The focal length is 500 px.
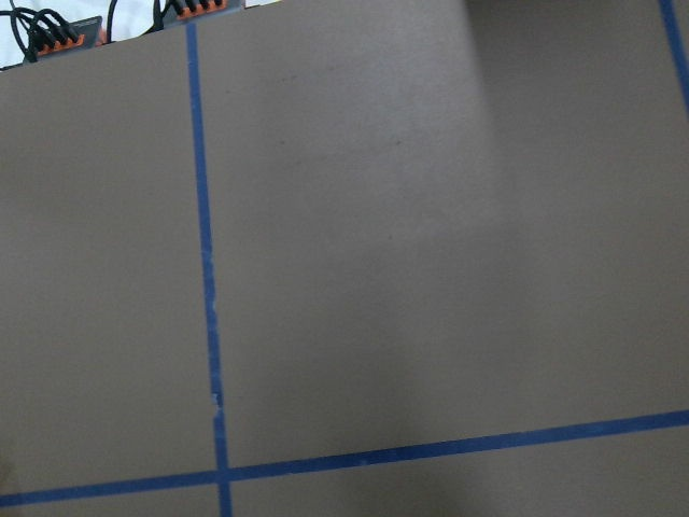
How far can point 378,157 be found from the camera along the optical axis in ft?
1.350

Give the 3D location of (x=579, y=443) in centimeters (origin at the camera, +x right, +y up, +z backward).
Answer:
(16.7, -13.3, -35.4)

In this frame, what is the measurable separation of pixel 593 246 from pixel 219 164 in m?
0.311

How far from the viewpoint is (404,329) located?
0.385 metres

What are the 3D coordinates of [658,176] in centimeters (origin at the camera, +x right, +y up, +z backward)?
(23.6, 6.1, -37.5)

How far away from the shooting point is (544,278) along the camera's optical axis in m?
0.376

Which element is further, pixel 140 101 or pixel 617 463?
pixel 140 101

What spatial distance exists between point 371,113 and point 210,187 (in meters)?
0.152

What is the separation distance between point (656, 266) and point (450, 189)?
0.526ft

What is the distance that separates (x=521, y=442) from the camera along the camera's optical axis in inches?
14.17

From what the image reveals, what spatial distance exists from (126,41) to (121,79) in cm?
3.9

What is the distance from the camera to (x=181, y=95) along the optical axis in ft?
1.478

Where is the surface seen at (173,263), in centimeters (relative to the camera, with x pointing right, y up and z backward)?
(-14.7, -0.5, -42.4)

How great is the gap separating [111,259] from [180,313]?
0.271ft

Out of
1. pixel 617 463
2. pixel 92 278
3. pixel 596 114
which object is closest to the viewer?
pixel 617 463

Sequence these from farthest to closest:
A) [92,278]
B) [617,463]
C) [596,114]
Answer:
[92,278], [596,114], [617,463]

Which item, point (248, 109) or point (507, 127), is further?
point (248, 109)

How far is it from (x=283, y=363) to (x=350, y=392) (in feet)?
0.189

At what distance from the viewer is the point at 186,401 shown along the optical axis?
402 mm

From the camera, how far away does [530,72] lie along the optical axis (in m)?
0.404

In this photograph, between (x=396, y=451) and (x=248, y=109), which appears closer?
(x=396, y=451)

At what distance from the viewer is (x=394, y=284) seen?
0.392 metres

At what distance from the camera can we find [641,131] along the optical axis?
38.3 cm
